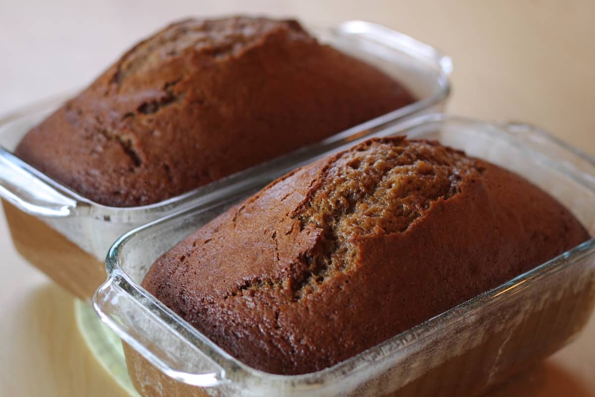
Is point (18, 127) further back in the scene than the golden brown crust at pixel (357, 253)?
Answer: yes
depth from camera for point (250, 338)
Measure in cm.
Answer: around 41.4 cm
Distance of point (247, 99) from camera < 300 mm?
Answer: no
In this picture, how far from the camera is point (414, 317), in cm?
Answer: around 42.7 cm
